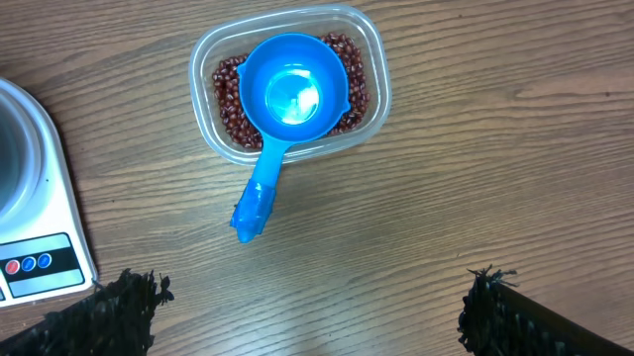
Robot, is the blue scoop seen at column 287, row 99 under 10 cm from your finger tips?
no
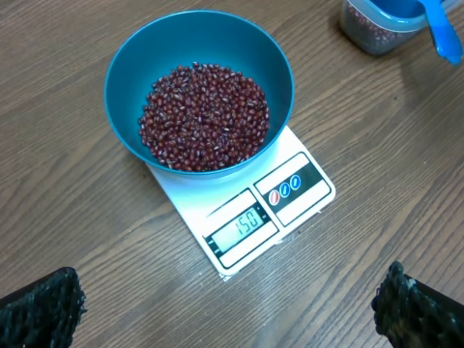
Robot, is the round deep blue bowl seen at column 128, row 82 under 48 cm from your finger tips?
yes
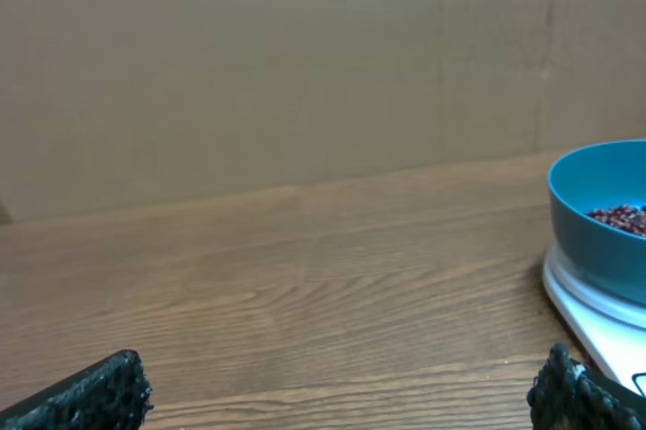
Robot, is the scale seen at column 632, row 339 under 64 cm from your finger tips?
yes
